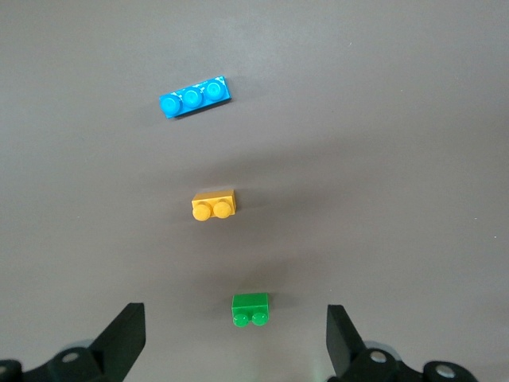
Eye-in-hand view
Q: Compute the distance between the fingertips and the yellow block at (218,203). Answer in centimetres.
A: 30.6 centimeters.
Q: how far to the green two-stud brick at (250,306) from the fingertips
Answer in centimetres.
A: 39.0 centimeters.
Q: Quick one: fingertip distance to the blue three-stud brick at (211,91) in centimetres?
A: 32.4 centimeters.
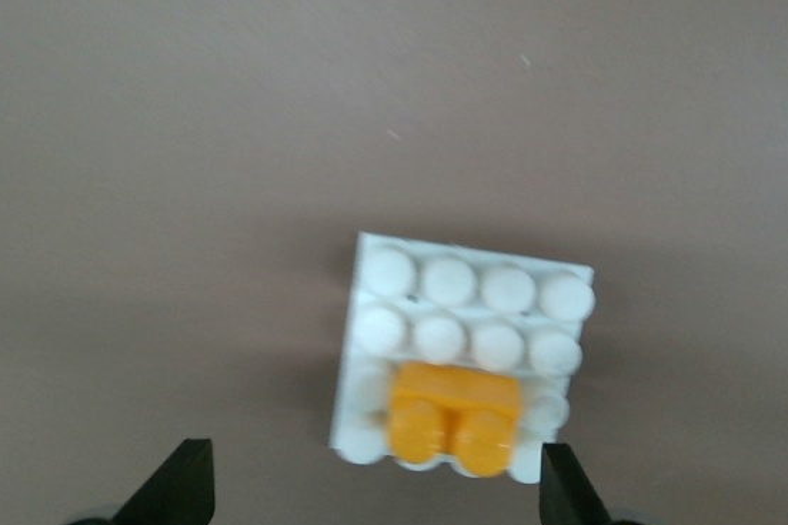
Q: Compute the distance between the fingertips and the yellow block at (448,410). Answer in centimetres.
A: 11.7 centimeters.
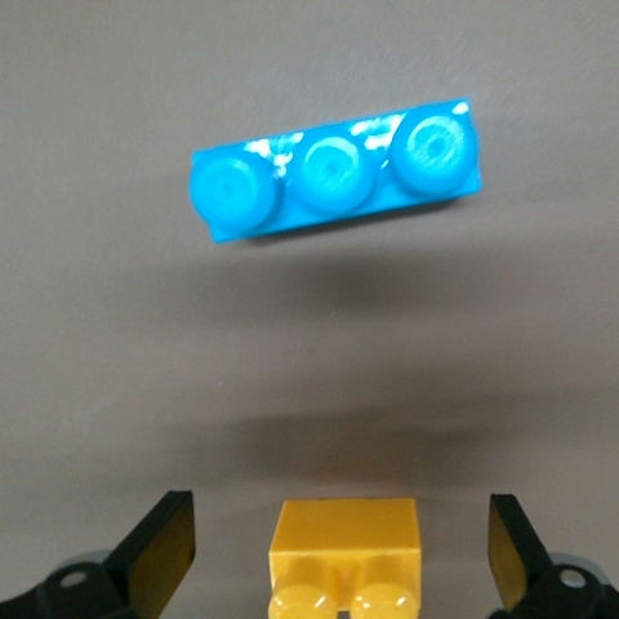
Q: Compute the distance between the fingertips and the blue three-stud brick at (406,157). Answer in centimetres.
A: 11.3 centimeters.
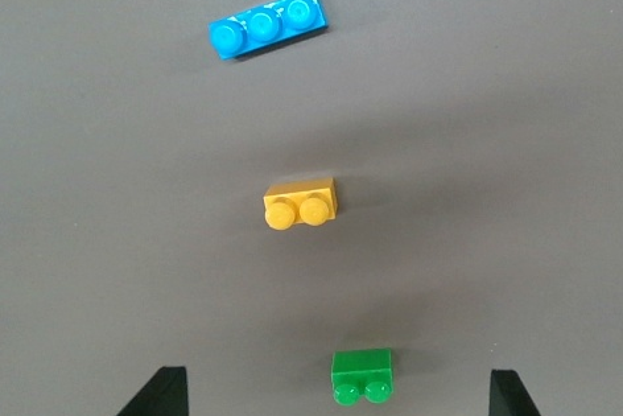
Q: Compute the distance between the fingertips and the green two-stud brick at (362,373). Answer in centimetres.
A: 38.9 centimeters.
